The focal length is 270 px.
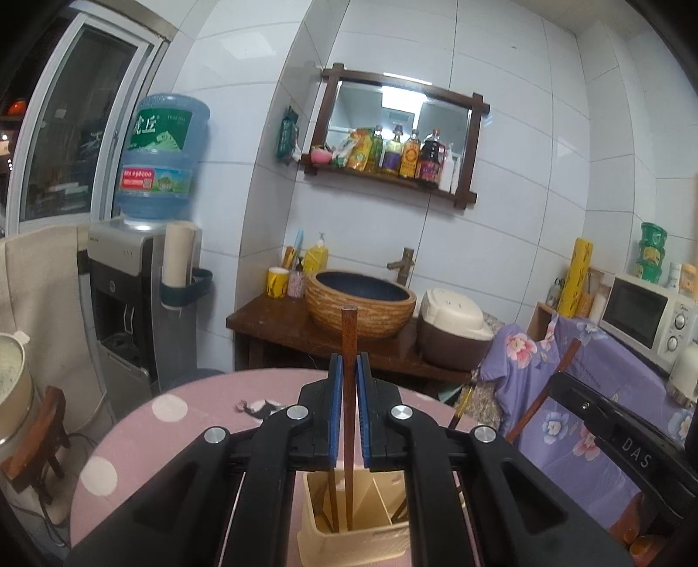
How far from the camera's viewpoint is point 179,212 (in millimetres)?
689

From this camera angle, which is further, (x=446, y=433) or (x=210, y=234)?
(x=210, y=234)

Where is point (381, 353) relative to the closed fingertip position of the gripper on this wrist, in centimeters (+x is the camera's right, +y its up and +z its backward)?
(9.5, -14.8, -65.0)

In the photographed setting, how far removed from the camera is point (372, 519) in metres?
0.20

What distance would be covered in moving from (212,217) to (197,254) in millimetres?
134

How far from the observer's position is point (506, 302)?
3.777ft

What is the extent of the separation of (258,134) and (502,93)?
3.798 feet

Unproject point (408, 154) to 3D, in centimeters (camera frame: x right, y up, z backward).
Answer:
(23.9, 55.6, -95.9)

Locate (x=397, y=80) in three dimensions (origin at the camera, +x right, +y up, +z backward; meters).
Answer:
(0.212, 0.946, -0.903)

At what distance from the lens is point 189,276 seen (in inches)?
25.31

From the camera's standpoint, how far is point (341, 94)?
3.252 ft

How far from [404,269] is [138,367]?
3.449 feet

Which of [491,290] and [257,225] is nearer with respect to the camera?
[257,225]

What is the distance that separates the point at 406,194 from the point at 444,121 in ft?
1.35

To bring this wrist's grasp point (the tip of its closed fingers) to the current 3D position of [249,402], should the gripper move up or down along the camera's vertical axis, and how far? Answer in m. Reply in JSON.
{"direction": "down", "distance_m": 0.177}

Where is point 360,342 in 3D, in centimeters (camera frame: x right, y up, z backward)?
(3.2, -15.4, -82.4)

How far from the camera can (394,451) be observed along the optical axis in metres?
0.07

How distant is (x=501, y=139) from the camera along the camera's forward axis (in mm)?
955

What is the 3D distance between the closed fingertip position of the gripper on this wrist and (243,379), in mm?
479

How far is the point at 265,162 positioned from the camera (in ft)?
2.59

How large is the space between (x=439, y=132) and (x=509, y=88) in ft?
1.86

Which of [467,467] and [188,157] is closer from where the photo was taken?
[467,467]

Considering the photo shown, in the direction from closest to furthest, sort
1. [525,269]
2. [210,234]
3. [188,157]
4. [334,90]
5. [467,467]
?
1. [467,467]
2. [188,157]
3. [210,234]
4. [334,90]
5. [525,269]

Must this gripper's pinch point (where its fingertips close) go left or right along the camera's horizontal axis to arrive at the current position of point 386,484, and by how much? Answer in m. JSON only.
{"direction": "right", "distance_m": 0.039}

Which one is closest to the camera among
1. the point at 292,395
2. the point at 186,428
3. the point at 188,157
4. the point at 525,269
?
the point at 186,428

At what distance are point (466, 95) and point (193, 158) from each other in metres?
1.18

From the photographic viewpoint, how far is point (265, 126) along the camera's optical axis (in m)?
0.69
